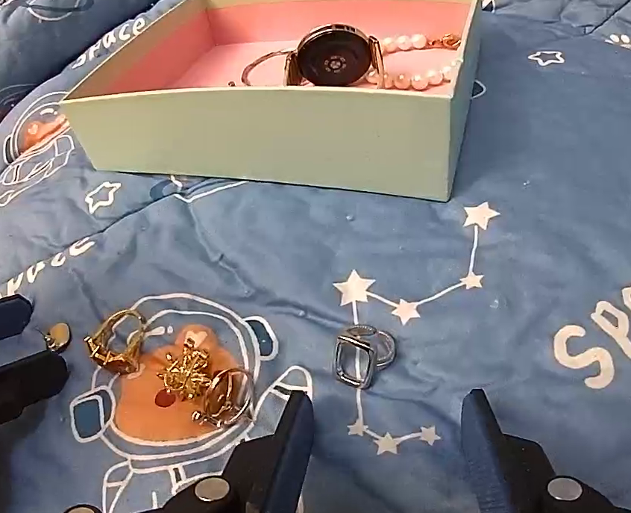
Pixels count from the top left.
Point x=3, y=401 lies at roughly 12.7 centimetres from the camera.
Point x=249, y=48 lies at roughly 31.1 centimetres from the camera.
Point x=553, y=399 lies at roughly 11.3 centimetres from the camera.
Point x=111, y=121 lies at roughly 20.7 centimetres from the camera.
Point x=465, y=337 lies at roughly 13.4 centimetres from the camera.
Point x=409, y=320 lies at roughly 14.2 centimetres from the camera.
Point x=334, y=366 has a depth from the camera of 13.7 centimetres.
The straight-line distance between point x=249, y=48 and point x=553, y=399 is 30.0 centimetres.
